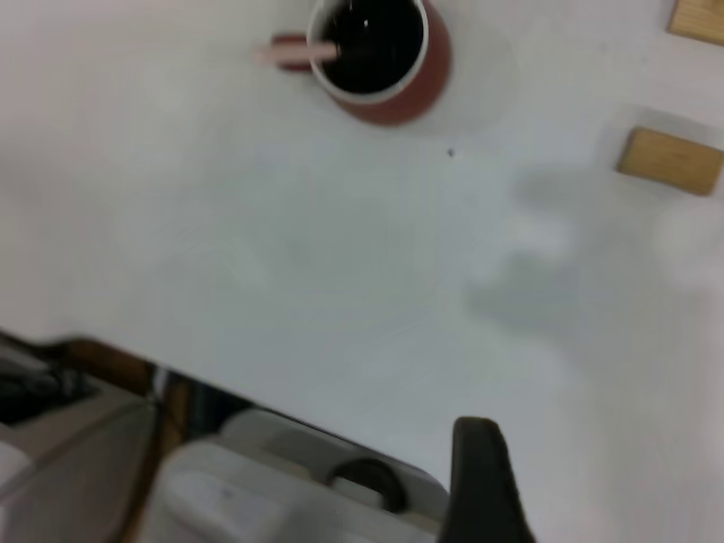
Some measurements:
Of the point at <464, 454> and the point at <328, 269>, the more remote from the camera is the point at <328, 269>.
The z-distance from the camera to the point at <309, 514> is 33.6 in.
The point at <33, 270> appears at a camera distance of 24.1 in.
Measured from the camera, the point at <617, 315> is 19.7 in away.
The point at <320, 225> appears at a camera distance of 21.6 in.
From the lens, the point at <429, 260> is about 20.9 in away.
